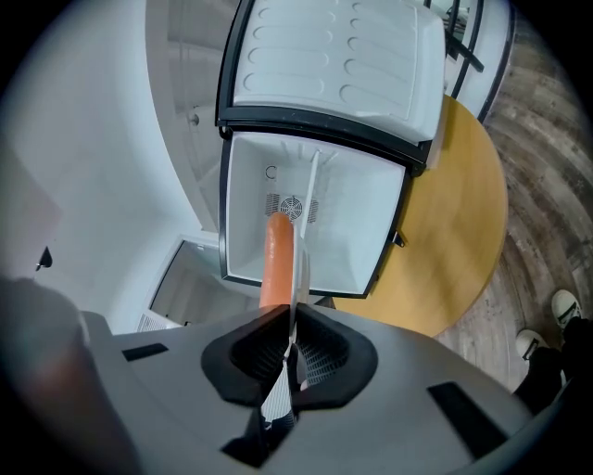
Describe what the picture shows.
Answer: A gripper holds an orange-brown, sausage-shaped item over an open white cooler box with a divider and a fan vent inside, next to a round wooden table, with someone's shoes visible on the wood-look floor.
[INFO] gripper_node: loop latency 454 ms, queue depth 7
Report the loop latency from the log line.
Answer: 454 ms
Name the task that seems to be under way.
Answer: Moving a sausage-like item into or out of a cooler
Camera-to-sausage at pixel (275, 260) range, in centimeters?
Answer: That's 13.8 cm.
